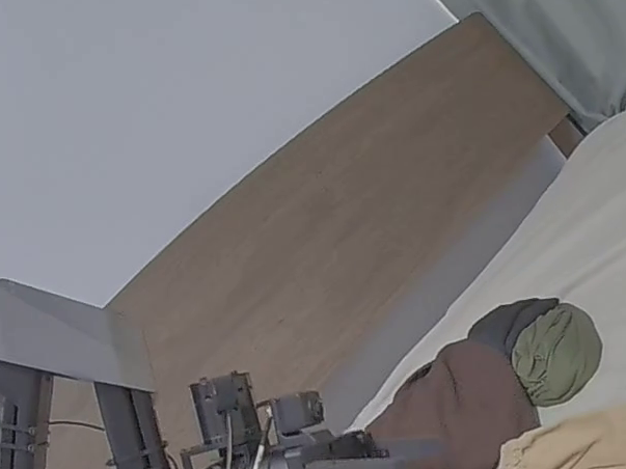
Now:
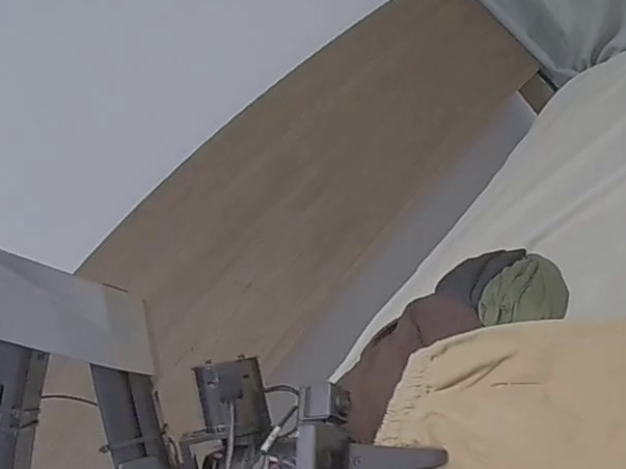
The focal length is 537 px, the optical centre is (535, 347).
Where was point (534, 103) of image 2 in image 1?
[563, 147]
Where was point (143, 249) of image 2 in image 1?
[179, 282]
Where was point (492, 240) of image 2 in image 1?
[524, 287]
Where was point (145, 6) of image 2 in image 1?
[186, 42]
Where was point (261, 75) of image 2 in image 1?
[298, 114]
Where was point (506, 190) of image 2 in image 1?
[536, 236]
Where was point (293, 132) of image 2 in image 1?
[328, 172]
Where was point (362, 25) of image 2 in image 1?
[398, 68]
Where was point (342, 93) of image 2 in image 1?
[376, 135]
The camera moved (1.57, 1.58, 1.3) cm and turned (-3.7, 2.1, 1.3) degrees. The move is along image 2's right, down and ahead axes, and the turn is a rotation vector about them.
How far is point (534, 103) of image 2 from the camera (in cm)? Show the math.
In image 1: (563, 147)
Lens distortion: too large to triangulate
Depth: about 142.4 cm
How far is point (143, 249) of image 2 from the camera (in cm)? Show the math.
In image 1: (179, 282)
Lens distortion: too large to triangulate
Depth: about 82.5 cm
